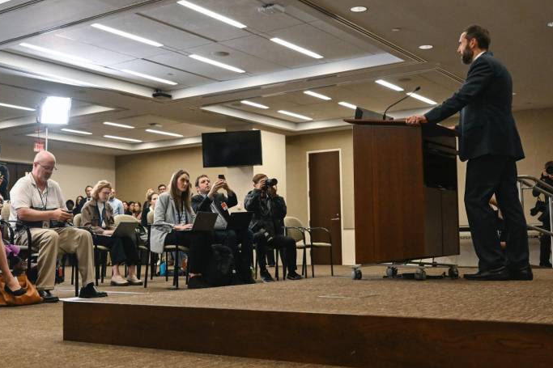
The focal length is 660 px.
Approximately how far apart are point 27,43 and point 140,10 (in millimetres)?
2096

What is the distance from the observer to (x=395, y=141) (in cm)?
384

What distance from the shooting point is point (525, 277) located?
11.6ft

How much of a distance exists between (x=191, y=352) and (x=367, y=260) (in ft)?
5.19

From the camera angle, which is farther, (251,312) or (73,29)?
(73,29)

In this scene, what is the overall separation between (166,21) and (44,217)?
3262 mm

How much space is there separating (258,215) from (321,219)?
7098 mm

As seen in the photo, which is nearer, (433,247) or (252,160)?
(433,247)

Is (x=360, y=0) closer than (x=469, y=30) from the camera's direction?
No

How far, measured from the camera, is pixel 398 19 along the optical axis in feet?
23.9

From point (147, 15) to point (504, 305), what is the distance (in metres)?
5.82

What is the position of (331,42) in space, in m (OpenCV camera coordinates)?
(0.70, -1.81, 8.39)

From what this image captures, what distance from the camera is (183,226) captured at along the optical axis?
20.6ft

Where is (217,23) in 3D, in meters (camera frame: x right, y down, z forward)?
(-0.68, -1.84, 7.47)

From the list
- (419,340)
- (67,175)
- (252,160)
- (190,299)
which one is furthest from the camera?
(67,175)

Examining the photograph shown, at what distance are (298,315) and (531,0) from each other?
223 inches

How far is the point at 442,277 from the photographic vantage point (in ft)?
13.0

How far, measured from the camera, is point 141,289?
6.37 m

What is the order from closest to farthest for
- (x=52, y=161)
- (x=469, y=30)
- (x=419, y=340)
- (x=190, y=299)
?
1. (x=419, y=340)
2. (x=190, y=299)
3. (x=469, y=30)
4. (x=52, y=161)

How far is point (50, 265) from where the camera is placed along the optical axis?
4.97 meters

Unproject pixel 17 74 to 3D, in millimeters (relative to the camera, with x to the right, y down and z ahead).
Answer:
(-3585, -1512, 8890)

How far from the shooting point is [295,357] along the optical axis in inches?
84.5

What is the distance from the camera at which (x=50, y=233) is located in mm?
4974
